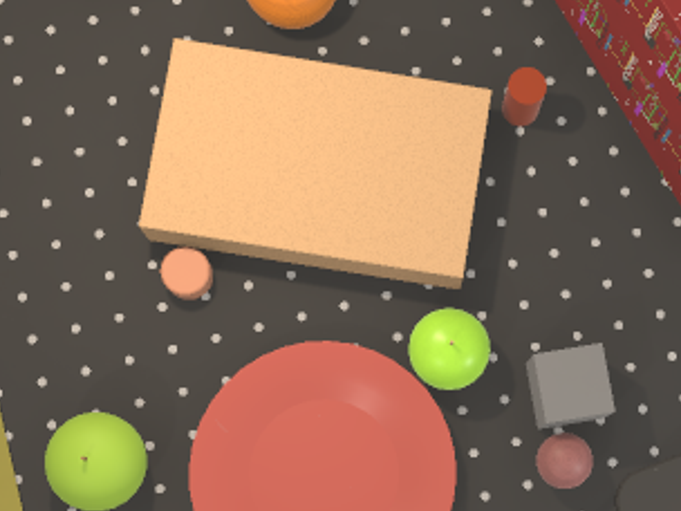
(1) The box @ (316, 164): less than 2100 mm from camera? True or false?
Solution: true
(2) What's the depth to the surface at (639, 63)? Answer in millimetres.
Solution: 961 mm.
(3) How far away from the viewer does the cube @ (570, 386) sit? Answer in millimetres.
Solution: It's about 947 mm away.
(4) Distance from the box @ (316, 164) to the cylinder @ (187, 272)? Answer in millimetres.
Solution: Best guess: 130 mm.
